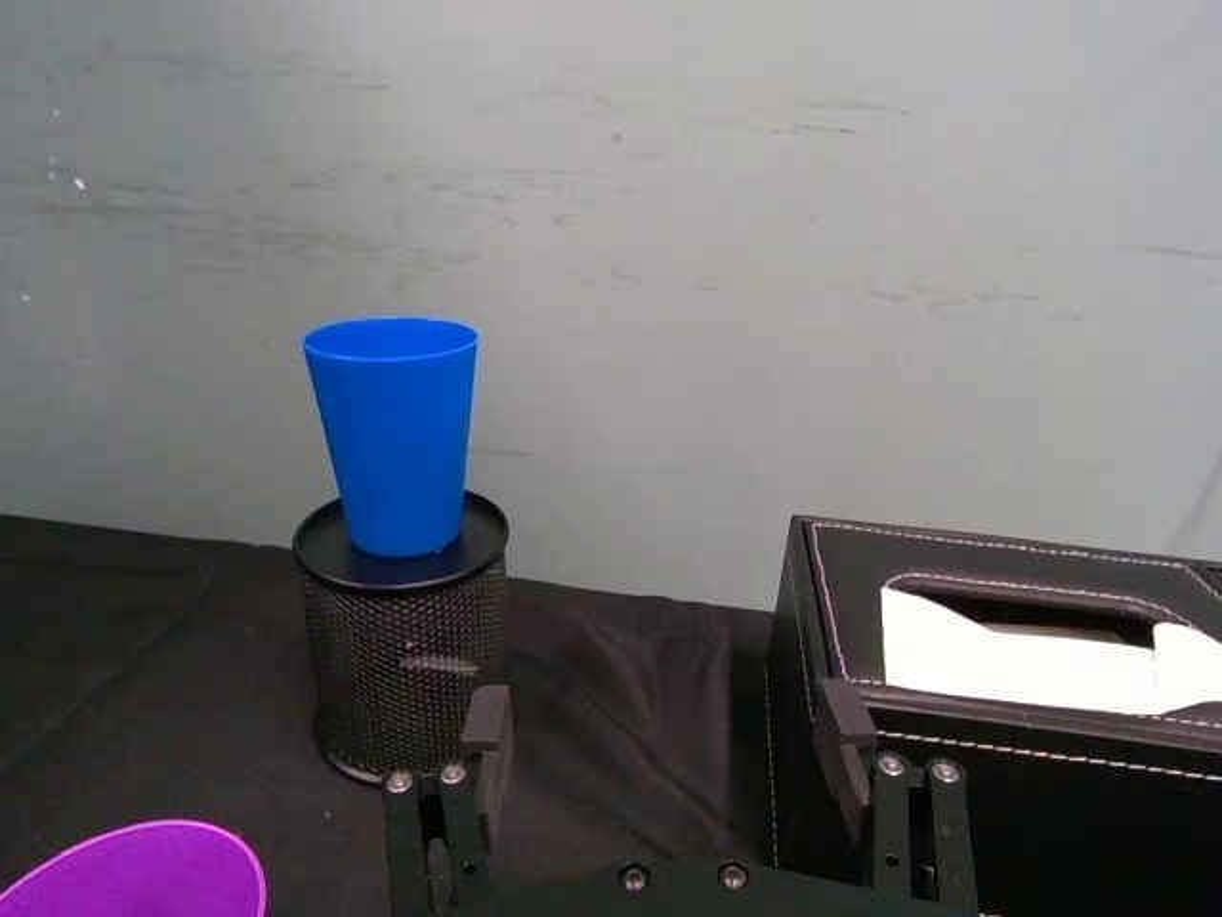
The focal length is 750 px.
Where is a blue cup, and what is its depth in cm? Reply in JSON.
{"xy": [392, 381], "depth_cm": 25.3}
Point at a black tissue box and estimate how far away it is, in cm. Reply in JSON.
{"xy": [1093, 807], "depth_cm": 22.8}
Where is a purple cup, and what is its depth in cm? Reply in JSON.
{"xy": [155, 868], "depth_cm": 19.3}
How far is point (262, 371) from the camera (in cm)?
74.8
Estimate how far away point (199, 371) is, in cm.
75.7
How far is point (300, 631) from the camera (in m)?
0.393
